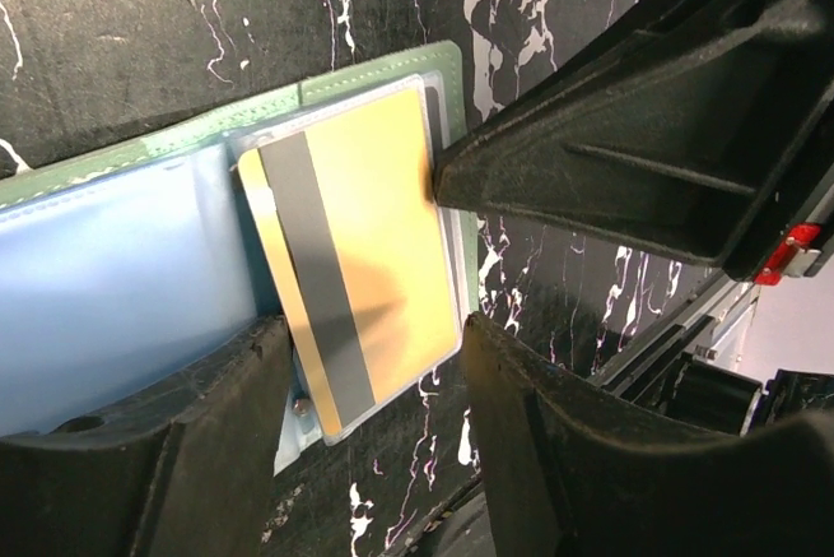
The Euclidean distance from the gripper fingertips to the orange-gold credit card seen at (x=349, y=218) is 2.9 centimeters.
